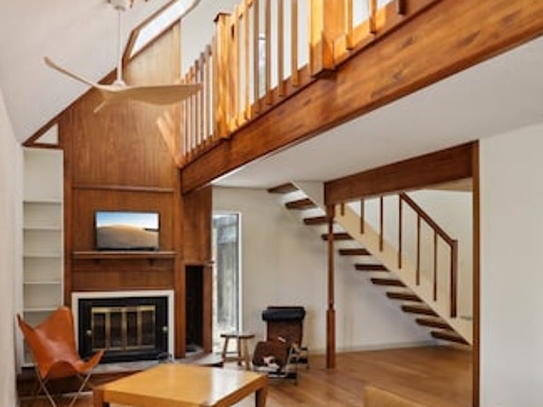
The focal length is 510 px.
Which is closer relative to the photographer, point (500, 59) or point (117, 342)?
point (500, 59)

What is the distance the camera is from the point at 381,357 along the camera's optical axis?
22.8 ft

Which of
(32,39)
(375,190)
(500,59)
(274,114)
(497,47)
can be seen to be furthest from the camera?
(375,190)

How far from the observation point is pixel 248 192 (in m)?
7.15

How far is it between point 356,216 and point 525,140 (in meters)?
2.83

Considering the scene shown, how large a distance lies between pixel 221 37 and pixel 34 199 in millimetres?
2839

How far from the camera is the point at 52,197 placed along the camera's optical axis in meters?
5.73

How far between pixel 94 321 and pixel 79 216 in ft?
4.08

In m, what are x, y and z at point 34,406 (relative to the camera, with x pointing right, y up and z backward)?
(-2.24, -1.91, -4.49)

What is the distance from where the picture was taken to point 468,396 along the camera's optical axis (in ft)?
16.6

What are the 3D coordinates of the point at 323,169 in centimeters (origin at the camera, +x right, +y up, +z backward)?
(51, 33, -545)

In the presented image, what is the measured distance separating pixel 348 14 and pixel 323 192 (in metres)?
3.62

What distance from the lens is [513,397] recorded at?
3.96 metres

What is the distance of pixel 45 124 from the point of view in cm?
546

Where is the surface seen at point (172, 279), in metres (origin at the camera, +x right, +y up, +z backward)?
(-1.25, -0.96, -6.25)

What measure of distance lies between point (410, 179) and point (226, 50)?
81.8 inches

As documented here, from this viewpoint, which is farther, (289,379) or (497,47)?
(289,379)

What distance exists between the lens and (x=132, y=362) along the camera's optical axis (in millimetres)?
5755

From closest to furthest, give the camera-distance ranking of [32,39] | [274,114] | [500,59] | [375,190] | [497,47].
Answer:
[497,47] → [500,59] → [32,39] → [274,114] → [375,190]

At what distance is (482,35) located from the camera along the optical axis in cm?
204

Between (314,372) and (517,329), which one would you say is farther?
(314,372)

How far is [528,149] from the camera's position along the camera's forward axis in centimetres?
398

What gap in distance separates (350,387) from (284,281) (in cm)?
214
